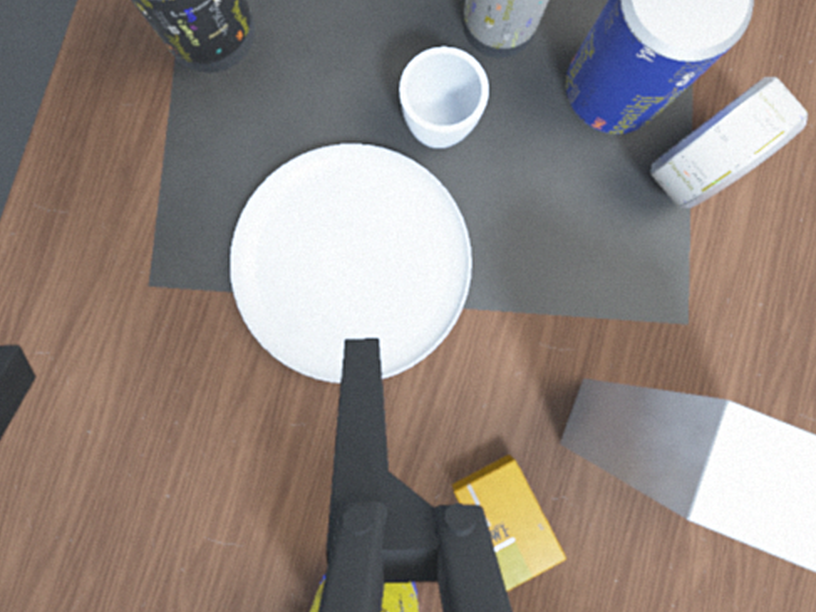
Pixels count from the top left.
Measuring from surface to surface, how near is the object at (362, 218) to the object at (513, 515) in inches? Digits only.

3.0

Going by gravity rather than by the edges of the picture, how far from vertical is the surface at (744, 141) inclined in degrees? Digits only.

71

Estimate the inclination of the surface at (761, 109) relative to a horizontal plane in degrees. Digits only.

5

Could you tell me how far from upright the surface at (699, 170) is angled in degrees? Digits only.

34

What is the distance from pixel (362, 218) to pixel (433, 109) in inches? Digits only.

3.4

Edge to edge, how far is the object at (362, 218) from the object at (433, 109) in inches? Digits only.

0.6

